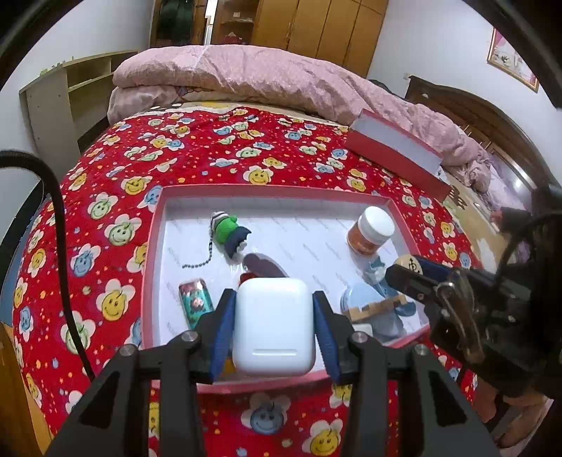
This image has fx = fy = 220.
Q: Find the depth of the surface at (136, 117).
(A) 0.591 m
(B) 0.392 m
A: B
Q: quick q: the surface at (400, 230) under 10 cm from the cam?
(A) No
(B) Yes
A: A
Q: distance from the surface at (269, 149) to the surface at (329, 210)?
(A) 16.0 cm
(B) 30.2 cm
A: A
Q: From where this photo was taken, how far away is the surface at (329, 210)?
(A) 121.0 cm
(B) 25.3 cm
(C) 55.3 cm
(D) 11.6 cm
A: B
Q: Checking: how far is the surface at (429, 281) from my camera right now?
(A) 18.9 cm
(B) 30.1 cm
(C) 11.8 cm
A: C
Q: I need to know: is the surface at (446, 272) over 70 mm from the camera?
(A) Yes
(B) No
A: A
